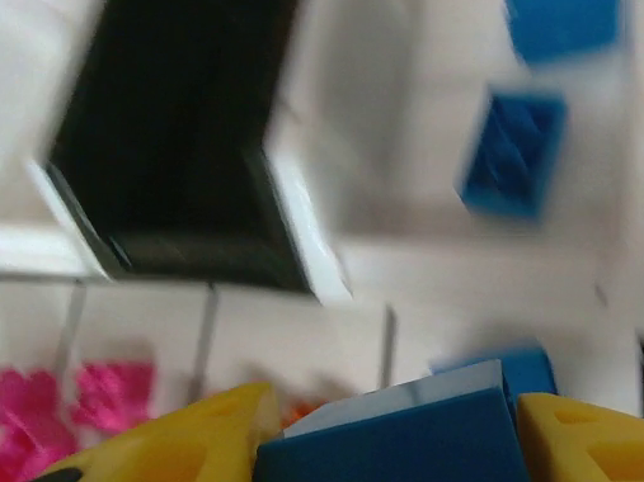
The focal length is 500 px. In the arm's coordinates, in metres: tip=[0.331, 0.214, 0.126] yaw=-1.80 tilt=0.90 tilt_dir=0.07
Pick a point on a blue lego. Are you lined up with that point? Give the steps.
Blue lego: at (404, 461)
Where the gripper would land, going straight down: (401, 416)
Error right in the image: about 0.011 m
Error up in the image: about -0.006 m
Image right, in the arm's axes = (cos(yaw), sin(yaw)) = (cos(-1.80), sin(-1.80)) = (-0.227, -0.974)
Image up, in the arm's axes = (-sin(yaw), cos(yaw)) = (0.974, -0.227)
Move = error right * image right + error up * image up = 0.011 * (-0.227, -0.974) + (-0.006) * (0.974, -0.227) = (-0.008, -0.009) m
Target = tip + move = (0.331, 0.214) + (-0.008, -0.009) = (0.323, 0.205) m
Length of the move = sqrt((-0.008)^2 + (-0.009)^2) = 0.012 m
Lined up (within 0.02 m)? 0.012 < 0.02, so yes
